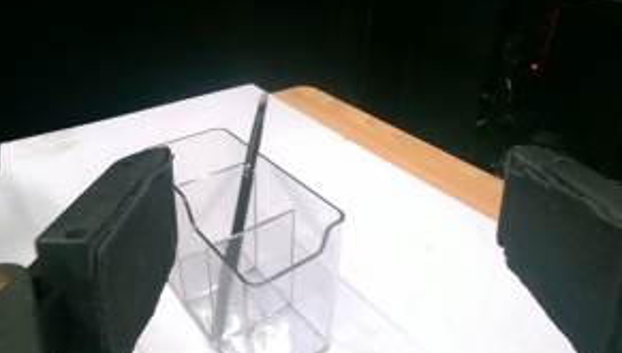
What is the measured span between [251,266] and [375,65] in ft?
4.493

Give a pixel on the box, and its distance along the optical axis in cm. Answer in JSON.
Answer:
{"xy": [293, 317], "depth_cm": 25.3}

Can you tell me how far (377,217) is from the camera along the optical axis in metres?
0.412

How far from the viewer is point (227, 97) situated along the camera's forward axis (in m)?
0.616

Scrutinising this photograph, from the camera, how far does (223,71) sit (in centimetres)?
113.4

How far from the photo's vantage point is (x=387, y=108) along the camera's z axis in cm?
162.6

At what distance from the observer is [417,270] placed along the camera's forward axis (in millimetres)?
359

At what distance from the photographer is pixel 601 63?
146.0 centimetres

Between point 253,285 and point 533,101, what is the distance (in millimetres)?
1971

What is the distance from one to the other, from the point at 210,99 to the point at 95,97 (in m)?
0.445

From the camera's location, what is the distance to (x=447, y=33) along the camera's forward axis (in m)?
1.471

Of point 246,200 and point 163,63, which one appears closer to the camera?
point 246,200

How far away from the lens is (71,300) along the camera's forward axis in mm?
65

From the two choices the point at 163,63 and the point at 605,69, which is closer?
the point at 163,63

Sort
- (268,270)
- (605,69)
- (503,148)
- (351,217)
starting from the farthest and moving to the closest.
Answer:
(503,148), (605,69), (351,217), (268,270)

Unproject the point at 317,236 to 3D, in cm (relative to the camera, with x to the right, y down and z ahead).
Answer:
(0.3, 3.4, 26.8)

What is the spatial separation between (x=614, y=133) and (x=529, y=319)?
1386 millimetres

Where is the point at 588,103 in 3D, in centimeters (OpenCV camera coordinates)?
(92.1, -24.4, 155.2)
